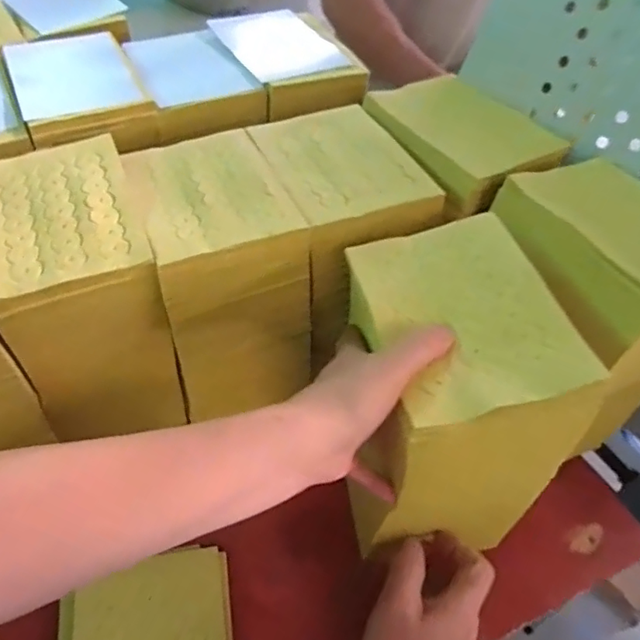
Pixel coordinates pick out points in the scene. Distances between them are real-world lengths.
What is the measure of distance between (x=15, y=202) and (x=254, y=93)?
25.6 cm

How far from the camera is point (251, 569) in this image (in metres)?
0.462

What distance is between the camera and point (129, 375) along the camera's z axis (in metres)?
0.457

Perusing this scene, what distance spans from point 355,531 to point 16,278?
0.352 metres

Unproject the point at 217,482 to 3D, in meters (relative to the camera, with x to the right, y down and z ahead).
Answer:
(-0.054, 0.084, 0.280)

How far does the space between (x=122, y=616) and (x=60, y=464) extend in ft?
0.810

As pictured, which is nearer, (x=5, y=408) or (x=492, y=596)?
(x=5, y=408)

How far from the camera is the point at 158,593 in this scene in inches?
17.01

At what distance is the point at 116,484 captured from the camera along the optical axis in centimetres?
25.1

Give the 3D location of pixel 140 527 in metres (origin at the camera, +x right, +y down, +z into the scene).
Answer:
(-0.088, 0.102, 0.260)

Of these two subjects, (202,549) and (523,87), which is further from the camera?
(523,87)

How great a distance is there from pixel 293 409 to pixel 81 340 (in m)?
0.204

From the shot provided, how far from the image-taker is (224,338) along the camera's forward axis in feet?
1.522

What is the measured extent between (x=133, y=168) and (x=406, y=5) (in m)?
0.738

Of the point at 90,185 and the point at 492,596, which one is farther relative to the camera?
the point at 492,596

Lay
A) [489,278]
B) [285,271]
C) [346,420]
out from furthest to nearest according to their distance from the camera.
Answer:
[285,271], [489,278], [346,420]

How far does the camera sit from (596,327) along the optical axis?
1.406 feet

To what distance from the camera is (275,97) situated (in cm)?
55.2

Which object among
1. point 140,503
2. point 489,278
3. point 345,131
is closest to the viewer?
point 140,503

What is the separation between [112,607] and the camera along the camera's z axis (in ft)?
1.372

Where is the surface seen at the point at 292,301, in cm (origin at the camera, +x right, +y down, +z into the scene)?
(-2.5, -1.6, 46.1)

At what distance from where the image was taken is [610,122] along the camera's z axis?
0.505m

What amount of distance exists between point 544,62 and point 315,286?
30.2cm
